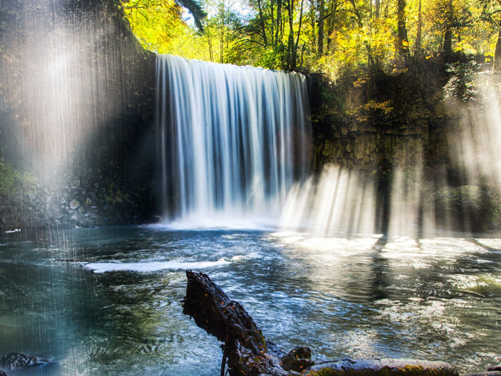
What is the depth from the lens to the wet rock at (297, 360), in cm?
251.4
